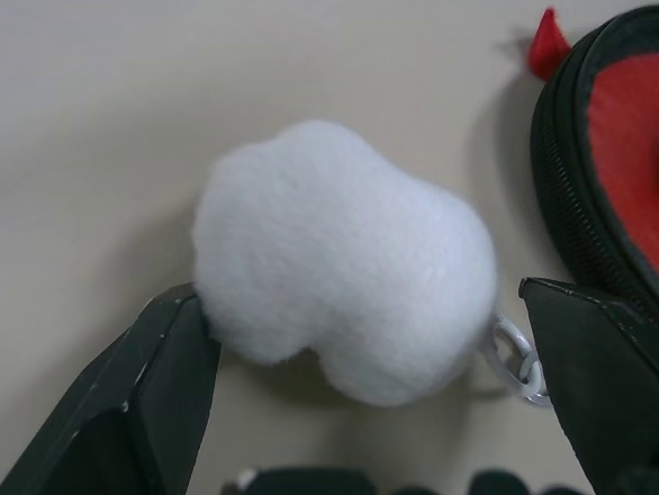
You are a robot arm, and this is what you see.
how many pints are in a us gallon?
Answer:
8 pints
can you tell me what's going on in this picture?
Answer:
a fluffy white cloud-shaped thing with a metal ring sits on a pale surface between two dark gripper fingers, with part of a red and black zippered case at the upper right.
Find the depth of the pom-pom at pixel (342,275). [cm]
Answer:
About 7.7 centimeters from the camera.
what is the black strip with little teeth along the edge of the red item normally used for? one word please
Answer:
closing
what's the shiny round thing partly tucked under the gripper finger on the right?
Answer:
a metal ring
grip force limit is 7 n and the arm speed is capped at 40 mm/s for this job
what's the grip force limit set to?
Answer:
the grip force limit is 7 n.
